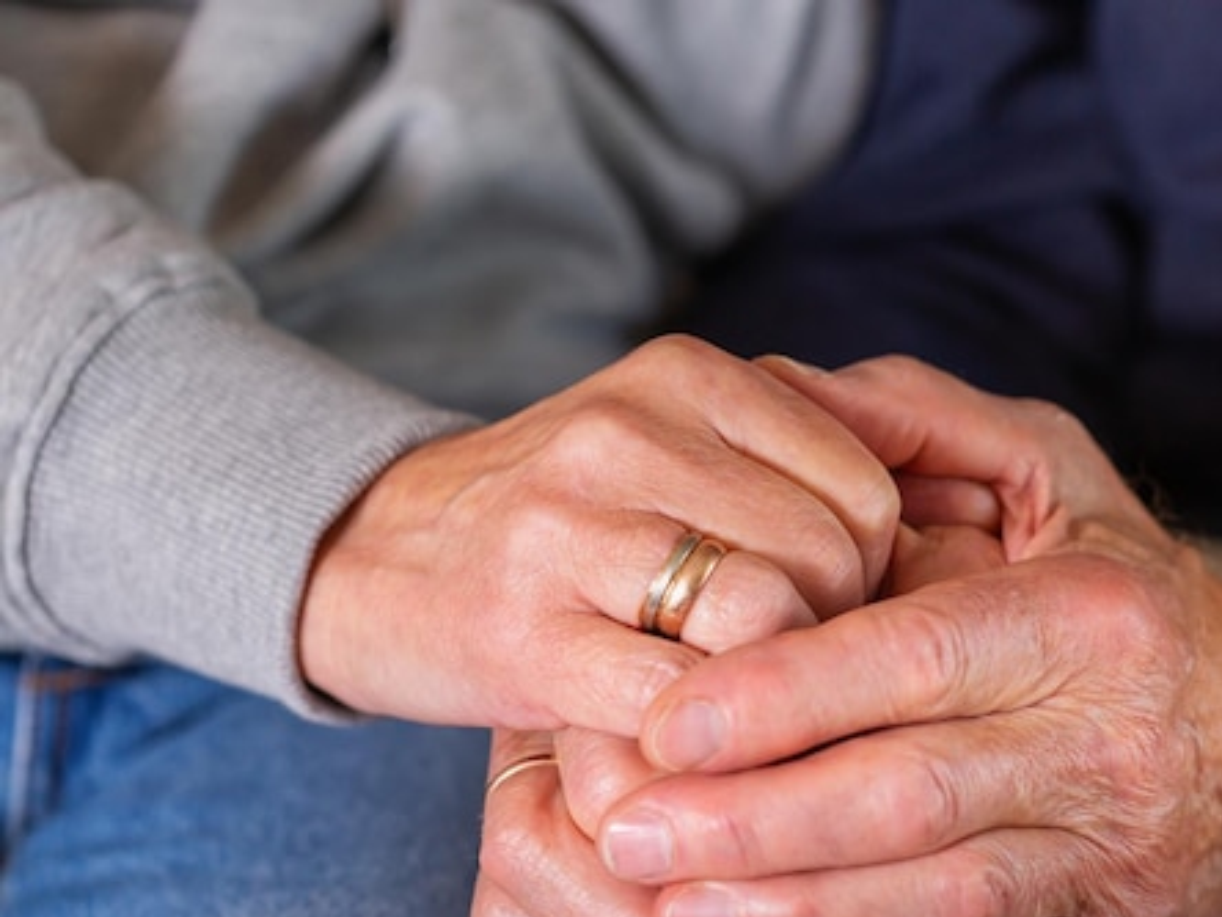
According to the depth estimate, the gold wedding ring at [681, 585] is 17.9 inches from the camera.
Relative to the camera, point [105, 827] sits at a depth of 21.8 inches.
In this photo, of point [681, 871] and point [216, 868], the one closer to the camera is point [681, 871].
